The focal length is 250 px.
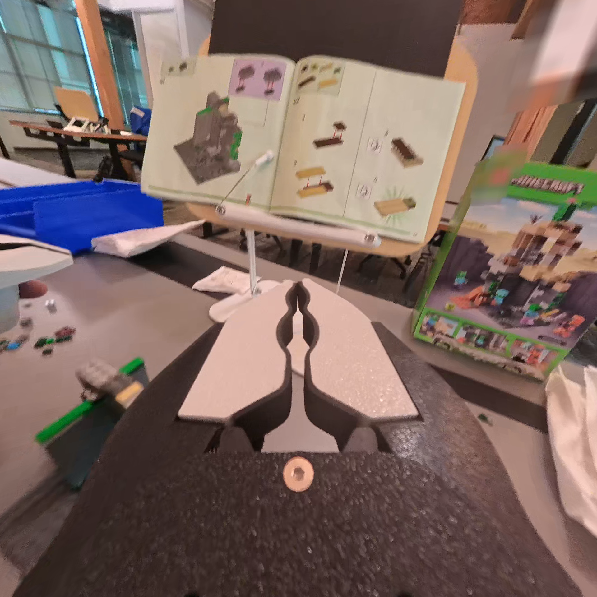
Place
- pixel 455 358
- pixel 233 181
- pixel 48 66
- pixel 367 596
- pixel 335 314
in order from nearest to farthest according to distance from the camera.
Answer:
1. pixel 367 596
2. pixel 335 314
3. pixel 233 181
4. pixel 455 358
5. pixel 48 66

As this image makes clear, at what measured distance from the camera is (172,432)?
0.198ft

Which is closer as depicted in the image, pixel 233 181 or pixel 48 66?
pixel 233 181

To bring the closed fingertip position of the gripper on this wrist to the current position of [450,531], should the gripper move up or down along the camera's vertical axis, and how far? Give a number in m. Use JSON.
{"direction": "down", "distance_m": 0.048}

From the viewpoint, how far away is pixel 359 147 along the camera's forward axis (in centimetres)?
28.7

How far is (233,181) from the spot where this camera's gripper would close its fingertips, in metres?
0.240

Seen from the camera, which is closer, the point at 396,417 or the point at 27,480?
the point at 396,417

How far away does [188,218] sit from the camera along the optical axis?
3.115 meters

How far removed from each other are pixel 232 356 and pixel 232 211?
10.88 inches

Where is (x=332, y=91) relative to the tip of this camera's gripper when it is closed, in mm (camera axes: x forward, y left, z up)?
(139, -38, 226)

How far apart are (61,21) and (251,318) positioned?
817.5cm

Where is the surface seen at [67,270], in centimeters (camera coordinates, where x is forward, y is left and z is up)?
(47.7, 44.1, 5.2)

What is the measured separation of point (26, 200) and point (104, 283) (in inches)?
13.45

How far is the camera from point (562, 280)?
317 millimetres

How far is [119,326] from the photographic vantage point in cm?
36.9

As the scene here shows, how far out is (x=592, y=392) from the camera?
1.072 feet

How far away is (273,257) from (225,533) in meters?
2.354

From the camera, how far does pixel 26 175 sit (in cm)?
81.3

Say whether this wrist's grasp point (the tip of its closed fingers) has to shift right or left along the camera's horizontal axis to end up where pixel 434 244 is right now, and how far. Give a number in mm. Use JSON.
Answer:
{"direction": "right", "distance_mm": 766}

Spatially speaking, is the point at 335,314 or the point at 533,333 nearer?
the point at 335,314

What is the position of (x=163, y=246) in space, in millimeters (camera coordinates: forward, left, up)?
(618, 333, 129)

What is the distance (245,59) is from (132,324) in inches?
15.06

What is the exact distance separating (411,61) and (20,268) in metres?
0.407

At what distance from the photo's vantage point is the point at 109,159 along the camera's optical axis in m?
3.569

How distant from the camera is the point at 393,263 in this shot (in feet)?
8.074

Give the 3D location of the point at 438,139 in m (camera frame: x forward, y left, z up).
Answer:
(0.283, -0.158, 0.180)

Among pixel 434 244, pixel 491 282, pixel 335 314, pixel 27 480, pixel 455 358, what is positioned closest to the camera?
pixel 335 314
